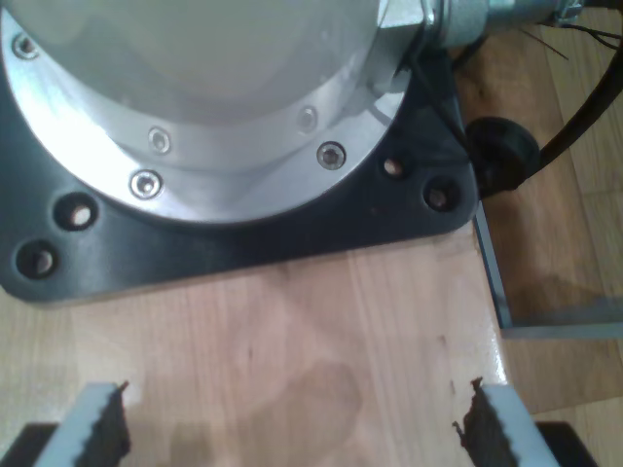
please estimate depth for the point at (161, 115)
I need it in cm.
10.5 cm.
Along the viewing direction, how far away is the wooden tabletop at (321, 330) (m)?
Looks like 0.183 m.
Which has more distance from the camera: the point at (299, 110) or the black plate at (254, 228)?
the black plate at (254, 228)
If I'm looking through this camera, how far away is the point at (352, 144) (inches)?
6.5 in from the camera.
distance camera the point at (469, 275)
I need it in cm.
The depth is 18.9 cm.
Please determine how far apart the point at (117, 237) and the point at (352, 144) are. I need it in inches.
~2.9 in
